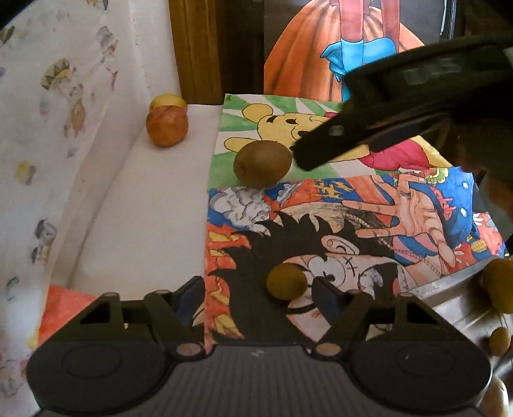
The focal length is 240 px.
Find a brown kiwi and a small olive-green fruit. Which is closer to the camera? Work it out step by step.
Brown kiwi: pixel (262, 164), depth ≈ 22.4 cm
Small olive-green fruit: pixel (286, 281), depth ≈ 16.3 cm
Depths: 16.3 < 22.4
Closer to the camera: small olive-green fruit
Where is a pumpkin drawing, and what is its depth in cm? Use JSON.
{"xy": [307, 48], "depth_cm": 50.0}
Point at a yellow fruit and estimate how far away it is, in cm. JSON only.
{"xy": [167, 101], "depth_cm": 31.9}
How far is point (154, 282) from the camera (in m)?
0.18
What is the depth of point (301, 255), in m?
0.20
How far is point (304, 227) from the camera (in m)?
0.22
